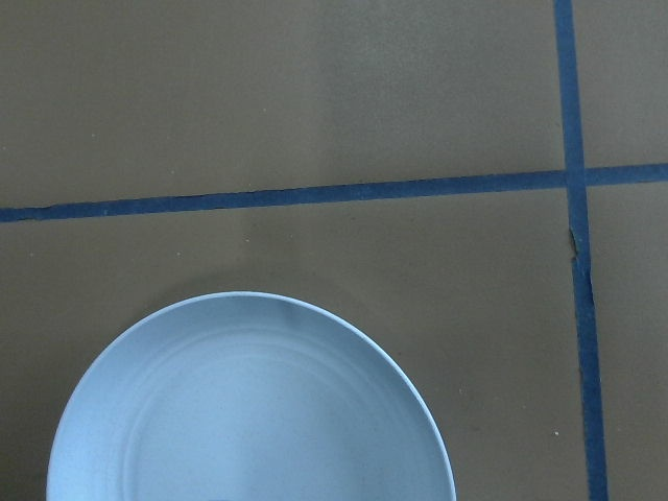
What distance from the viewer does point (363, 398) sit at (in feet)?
0.903

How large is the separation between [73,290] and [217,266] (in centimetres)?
9.8

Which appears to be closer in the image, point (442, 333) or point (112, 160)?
point (442, 333)

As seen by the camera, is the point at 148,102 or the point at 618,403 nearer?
the point at 618,403

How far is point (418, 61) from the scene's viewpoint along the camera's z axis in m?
0.292

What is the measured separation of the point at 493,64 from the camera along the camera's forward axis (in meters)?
0.286

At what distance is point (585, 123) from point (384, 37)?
12.8 centimetres

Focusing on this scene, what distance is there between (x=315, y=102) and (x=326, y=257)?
9.6 cm

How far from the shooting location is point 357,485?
0.275 meters

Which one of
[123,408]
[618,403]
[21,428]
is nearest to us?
[618,403]

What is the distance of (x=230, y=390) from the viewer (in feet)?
0.949

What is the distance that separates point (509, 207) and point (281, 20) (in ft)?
0.600

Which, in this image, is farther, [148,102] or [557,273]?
[148,102]

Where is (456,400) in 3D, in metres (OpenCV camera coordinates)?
(0.070, 0.087, 0.277)

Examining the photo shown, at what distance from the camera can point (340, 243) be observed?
0.291 metres

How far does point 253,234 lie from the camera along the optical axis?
11.77 inches

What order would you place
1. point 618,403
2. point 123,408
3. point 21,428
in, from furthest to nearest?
point 21,428 → point 123,408 → point 618,403

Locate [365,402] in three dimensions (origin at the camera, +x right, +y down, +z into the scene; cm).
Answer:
(1.7, 8.7, 27.5)

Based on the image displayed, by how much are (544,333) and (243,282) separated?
7.02 inches

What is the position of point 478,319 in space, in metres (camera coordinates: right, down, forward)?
(0.082, 0.041, 0.277)

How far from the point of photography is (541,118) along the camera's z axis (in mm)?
280

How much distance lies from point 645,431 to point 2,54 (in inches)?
18.40

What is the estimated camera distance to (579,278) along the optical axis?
271 mm
